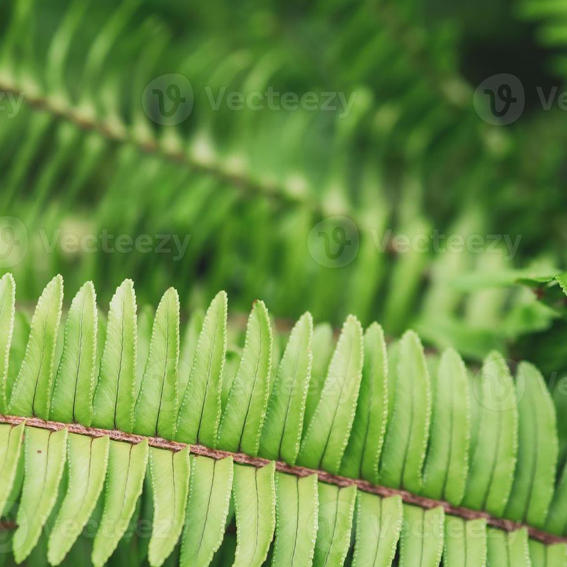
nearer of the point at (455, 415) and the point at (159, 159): point at (455, 415)
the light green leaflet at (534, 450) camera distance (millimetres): 235
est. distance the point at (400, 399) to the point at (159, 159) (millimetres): 104
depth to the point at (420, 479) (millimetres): 229
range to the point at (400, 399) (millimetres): 233
